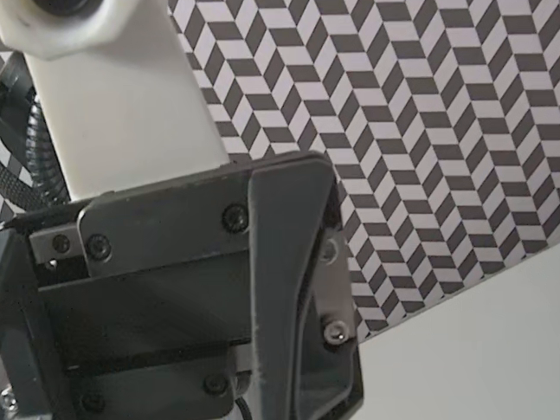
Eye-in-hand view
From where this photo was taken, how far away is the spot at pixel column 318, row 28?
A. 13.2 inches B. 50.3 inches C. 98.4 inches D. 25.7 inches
D.
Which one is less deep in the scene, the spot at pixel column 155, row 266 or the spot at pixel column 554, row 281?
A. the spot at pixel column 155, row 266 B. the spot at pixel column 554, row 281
A.
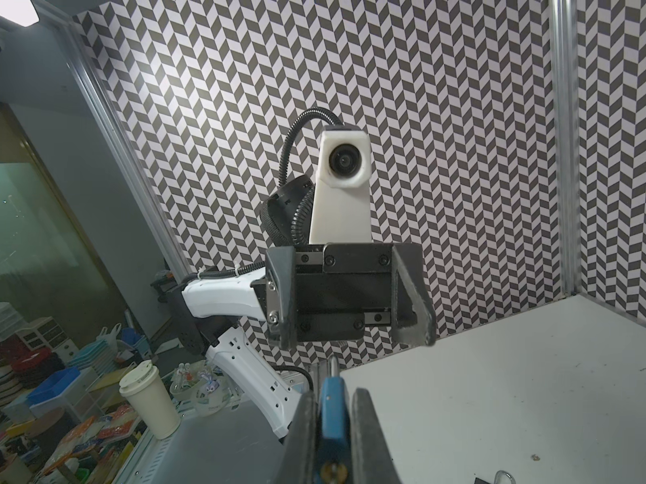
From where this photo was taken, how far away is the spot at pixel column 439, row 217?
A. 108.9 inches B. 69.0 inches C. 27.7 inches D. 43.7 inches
C.
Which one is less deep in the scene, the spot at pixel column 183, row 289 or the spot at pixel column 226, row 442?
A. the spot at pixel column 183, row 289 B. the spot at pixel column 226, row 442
A.
